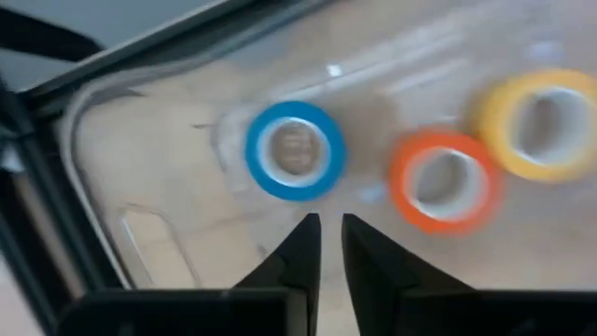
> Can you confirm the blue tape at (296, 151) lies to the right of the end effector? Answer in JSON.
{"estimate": false}
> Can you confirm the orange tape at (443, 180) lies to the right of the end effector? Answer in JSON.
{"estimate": true}
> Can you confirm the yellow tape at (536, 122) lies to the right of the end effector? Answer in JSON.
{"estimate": true}
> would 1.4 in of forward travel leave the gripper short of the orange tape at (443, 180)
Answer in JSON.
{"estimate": true}
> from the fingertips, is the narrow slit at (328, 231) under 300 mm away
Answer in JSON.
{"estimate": true}
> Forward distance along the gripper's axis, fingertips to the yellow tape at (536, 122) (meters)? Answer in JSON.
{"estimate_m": 0.073}
